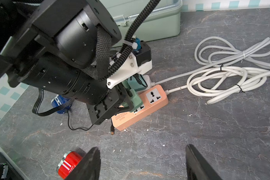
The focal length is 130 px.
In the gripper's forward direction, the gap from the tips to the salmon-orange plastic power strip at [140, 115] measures 209 mm.
